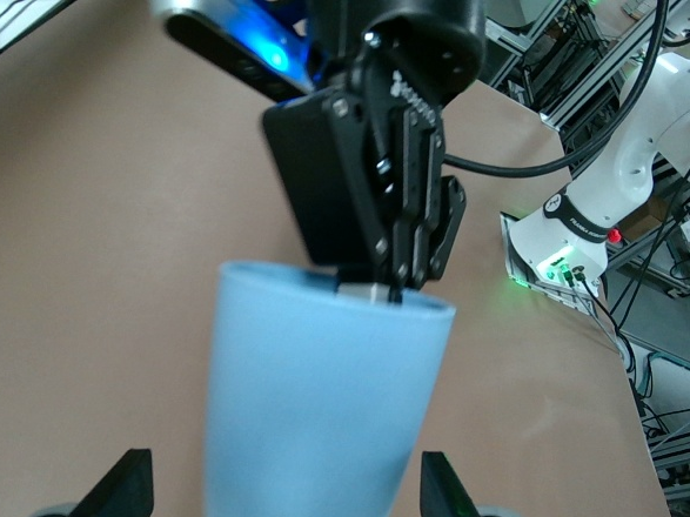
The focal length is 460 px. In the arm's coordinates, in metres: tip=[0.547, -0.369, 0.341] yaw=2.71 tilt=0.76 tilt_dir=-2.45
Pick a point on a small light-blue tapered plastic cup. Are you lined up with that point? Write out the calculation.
Small light-blue tapered plastic cup: at (322, 376)
Going straight down, the gripper lands at: (288, 459)
Error right in the picture ≈ 0.001 m
Error up in the picture ≈ 0.020 m
Picture right, in the arm's axes = (cos(yaw), sin(yaw)) = (cos(2.71), sin(2.71)) = (-0.908, 0.418)
Picture up, in the arm's axes = (-sin(yaw), cos(yaw)) = (-0.418, -0.908)
Move = error right × picture right + error up × picture up = 0.001 × (-0.908, 0.418) + 0.020 × (-0.418, -0.908) = (-0.009, -0.018) m
Target = tip + move = (0.547, -0.369) + (-0.009, -0.018) = (0.538, -0.387) m
Distance to move = √((-0.009)² + (-0.018)²) = 0.02012 m
Lined up (within 0.02 m)? 0.02012 ≥ 0.02, so no
